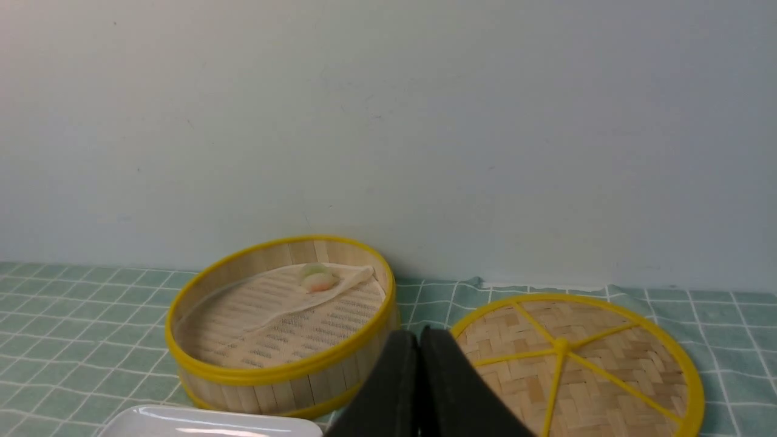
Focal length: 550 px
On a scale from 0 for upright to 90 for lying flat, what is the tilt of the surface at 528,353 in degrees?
80
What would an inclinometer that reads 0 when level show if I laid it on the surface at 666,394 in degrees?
11
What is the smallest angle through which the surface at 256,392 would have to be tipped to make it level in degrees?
90
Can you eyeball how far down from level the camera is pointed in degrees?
28
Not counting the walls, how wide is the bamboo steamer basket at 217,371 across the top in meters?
0.249
